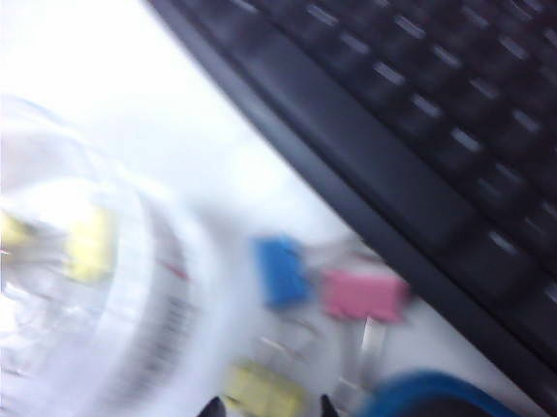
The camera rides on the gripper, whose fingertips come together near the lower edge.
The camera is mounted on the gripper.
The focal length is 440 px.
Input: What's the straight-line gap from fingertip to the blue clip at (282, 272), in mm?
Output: 66 mm
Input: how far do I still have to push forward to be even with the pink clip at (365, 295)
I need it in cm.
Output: 6 cm
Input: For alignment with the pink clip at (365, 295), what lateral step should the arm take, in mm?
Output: right 25 mm
